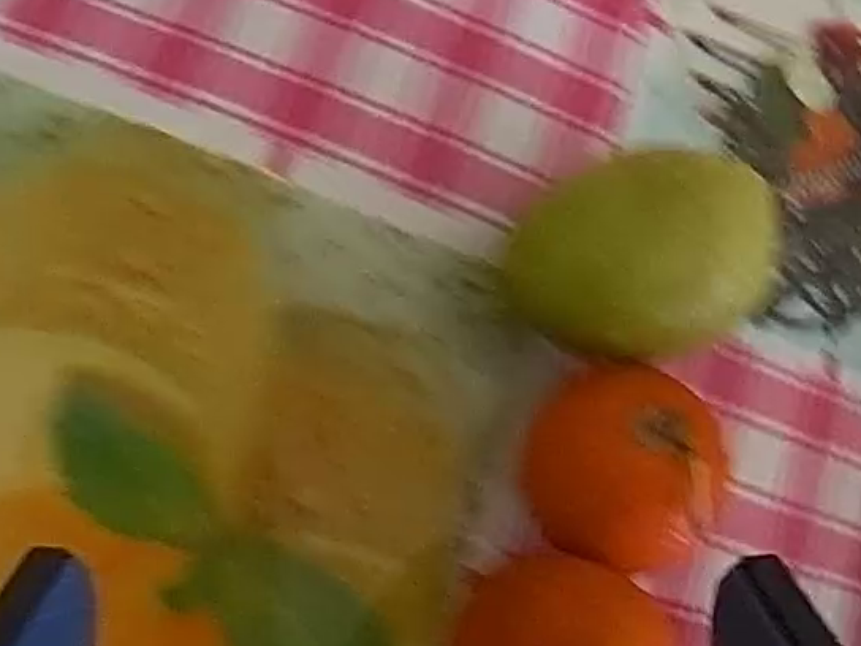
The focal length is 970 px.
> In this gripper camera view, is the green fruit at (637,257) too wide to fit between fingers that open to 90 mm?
no
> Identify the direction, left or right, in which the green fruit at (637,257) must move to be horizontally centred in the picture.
left
